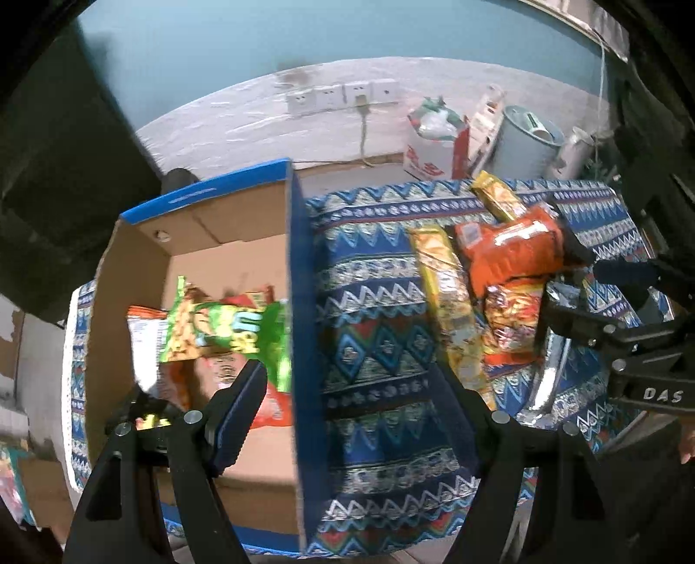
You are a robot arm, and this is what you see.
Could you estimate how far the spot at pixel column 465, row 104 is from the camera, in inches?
around 26.7 in
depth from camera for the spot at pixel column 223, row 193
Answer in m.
around 0.235 m
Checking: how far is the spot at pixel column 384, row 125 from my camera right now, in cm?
around 75.6 cm
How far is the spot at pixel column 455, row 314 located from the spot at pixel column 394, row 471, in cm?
around 15.5 cm
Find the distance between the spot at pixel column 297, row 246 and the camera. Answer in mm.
around 207 mm
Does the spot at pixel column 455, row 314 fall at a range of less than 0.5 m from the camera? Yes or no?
yes
